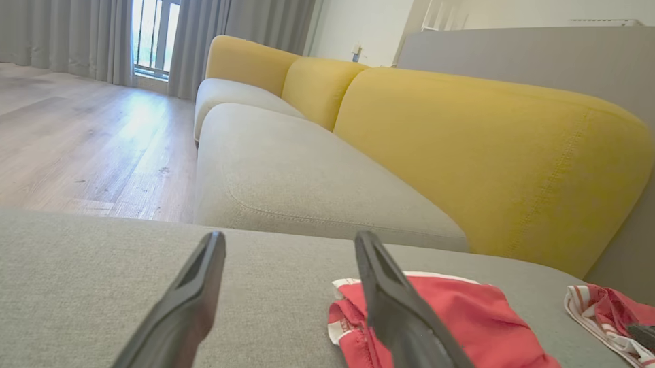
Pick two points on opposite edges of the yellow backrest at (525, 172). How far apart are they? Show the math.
True size ~ 110.6 cm
Opposite edges: (335, 127), (636, 199)
Size in pixels = sqrt((636 - 335)**2 + (199 - 127)**2) = 309 px
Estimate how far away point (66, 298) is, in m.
0.22
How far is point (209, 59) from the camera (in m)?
2.58
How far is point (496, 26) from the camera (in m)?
1.50
